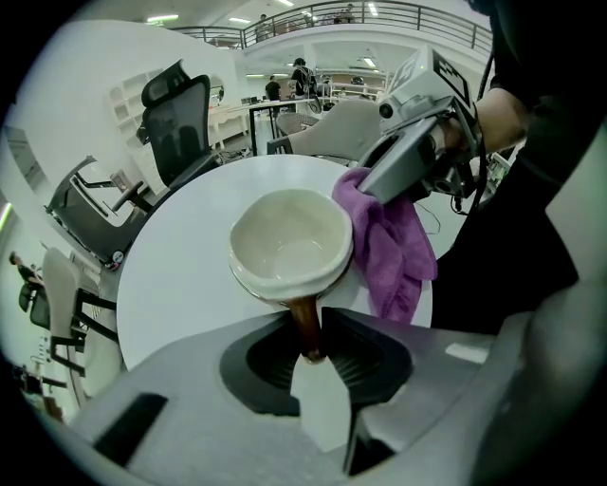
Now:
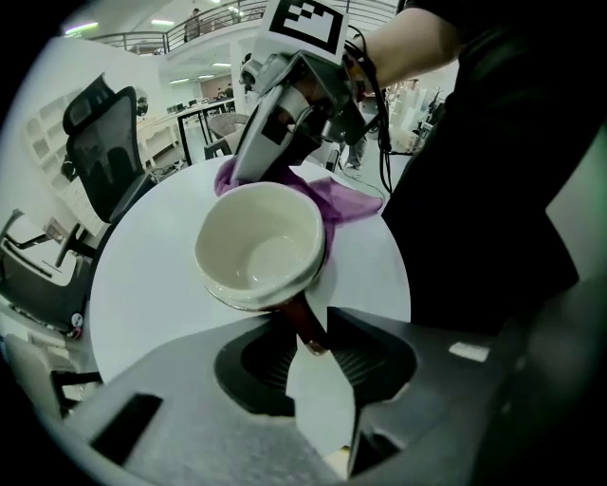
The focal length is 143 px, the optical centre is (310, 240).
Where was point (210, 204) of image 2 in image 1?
[256, 197]
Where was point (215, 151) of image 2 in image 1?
[278, 147]
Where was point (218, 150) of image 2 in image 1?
[280, 147]
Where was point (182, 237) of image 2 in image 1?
[223, 222]
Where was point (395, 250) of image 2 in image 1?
[426, 295]
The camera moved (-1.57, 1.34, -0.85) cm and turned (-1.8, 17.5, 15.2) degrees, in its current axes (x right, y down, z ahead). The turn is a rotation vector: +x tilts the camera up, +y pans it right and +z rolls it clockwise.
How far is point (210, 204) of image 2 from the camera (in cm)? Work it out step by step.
In image 1: (256, 197)
Lens distortion: too large to triangulate
Depth by eye ≈ 19.9 cm
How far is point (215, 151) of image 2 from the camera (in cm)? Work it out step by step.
In image 1: (278, 147)
Lens distortion: too large to triangulate
Depth by eye ≈ 48.3 cm
